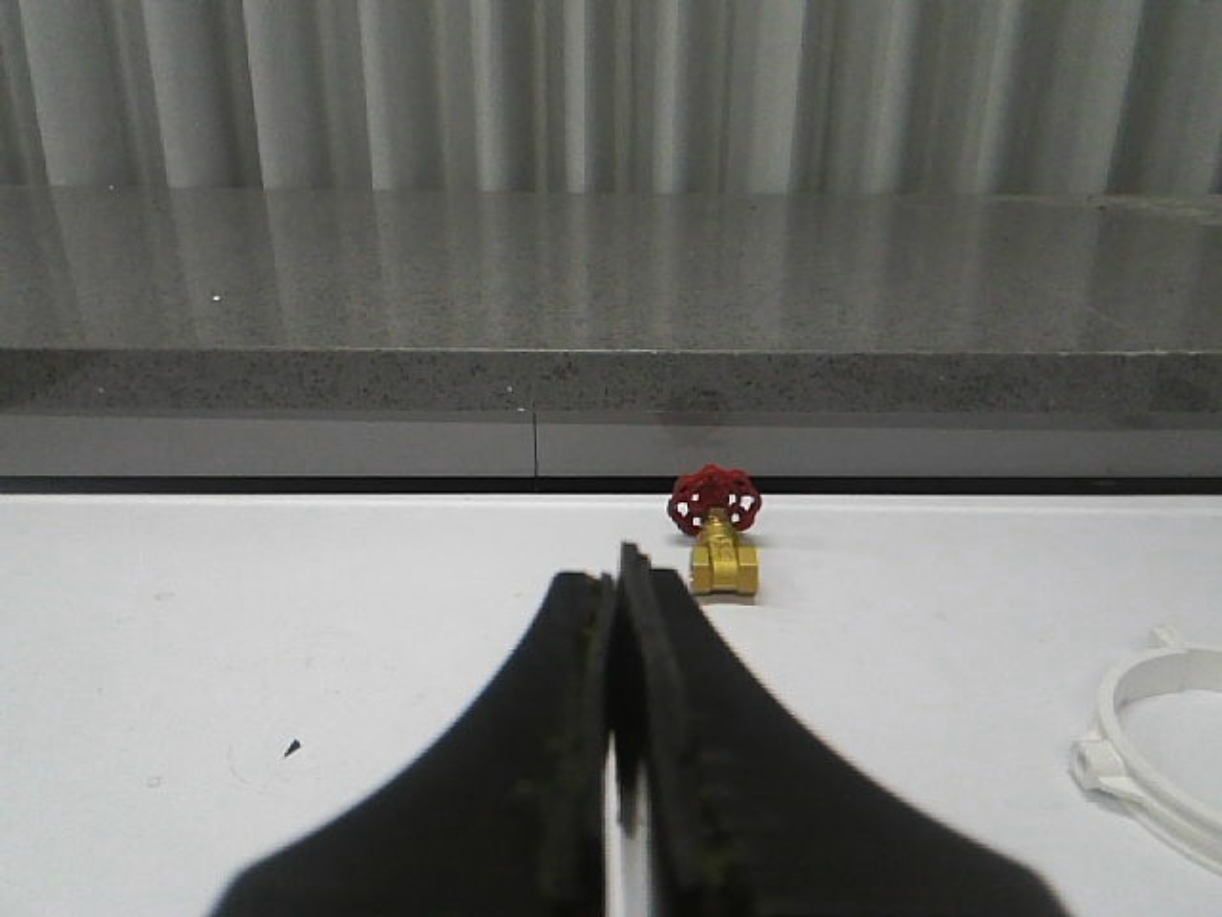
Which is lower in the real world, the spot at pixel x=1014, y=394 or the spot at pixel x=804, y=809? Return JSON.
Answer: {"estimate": "spot at pixel x=1014, y=394"}
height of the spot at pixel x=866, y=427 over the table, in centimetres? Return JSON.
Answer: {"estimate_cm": 4.1}
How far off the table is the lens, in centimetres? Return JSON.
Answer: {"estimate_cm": 26.7}
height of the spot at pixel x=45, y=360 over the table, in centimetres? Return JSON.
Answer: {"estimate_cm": 9.1}
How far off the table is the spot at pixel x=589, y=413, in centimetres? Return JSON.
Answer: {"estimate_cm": 5.5}
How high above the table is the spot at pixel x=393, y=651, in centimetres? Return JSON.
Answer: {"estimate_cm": 0.0}
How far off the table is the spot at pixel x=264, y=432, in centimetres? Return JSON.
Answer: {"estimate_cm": 4.0}
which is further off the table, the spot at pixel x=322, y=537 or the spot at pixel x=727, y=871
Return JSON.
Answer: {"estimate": "spot at pixel x=727, y=871"}
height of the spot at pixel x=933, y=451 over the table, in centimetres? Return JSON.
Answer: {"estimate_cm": 2.3}
